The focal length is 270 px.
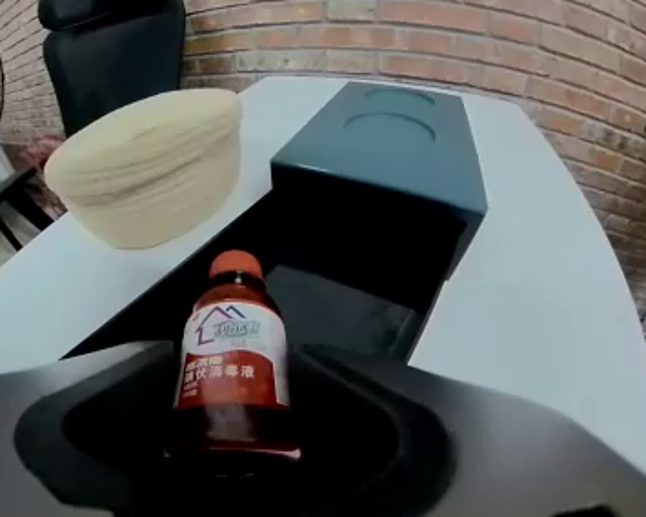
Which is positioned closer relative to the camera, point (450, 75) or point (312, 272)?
point (312, 272)

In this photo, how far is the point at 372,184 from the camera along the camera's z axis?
0.624 ft

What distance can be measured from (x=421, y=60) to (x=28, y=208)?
1.185 m

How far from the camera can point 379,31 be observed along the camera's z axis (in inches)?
20.71

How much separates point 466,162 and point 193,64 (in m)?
0.796

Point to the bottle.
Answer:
[235, 364]

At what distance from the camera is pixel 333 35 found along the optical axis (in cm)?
54.3

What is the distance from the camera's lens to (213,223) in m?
0.249

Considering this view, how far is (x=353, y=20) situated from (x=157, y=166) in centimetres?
61.7

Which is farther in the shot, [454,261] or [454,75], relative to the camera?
[454,75]

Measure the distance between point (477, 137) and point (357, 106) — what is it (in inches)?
9.79

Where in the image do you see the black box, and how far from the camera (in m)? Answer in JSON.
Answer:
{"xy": [377, 303], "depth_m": 0.203}

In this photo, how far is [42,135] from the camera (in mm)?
924

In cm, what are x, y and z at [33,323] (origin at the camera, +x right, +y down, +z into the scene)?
(-23.3, 6.8, 14.9)

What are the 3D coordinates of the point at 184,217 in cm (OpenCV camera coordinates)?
(-12.4, -3.6, 22.7)

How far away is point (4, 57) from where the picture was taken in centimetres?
55.3

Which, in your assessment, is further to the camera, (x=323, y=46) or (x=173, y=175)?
(x=323, y=46)

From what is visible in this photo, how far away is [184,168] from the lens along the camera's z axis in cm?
20.0

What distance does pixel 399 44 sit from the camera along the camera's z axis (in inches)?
21.33
